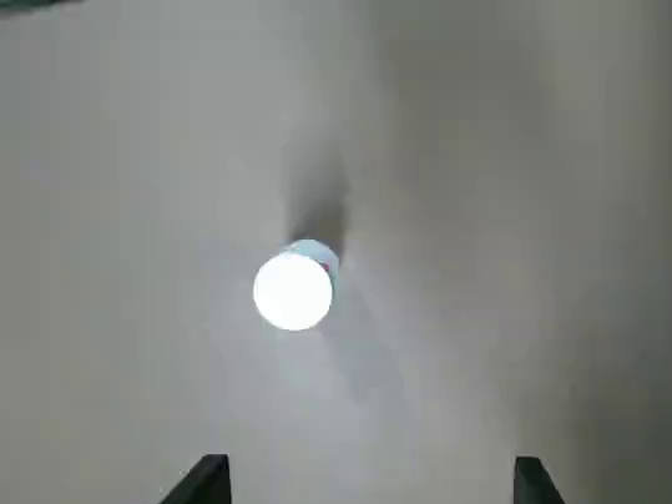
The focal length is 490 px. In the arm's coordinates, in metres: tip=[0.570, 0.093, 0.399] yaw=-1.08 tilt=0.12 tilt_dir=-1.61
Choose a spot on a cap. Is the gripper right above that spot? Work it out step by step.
Cap: at (296, 291)
Spot straight below the gripper: (363, 285)
Error right in the picture: about -0.053 m
Error up in the picture: about 0.022 m
Picture right, in the arm's axes = (cos(yaw), sin(yaw)) = (cos(-1.08), sin(-1.08)) = (0.471, -0.882)
Picture up, in the arm's axes = (-sin(yaw), cos(yaw)) = (0.882, 0.471)
Move = error right * picture right + error up * picture up = -0.053 * (0.471, -0.882) + 0.022 * (0.882, 0.471) = (-0.006, 0.057) m
Target = tip + move = (0.570, 0.093) + (-0.006, 0.057) = (0.564, 0.150) m
Length of the move = sqrt((-0.006)^2 + 0.057^2) = 0.057 m
Lined up (within 0.02 m)? 0.057 >= 0.02, so no
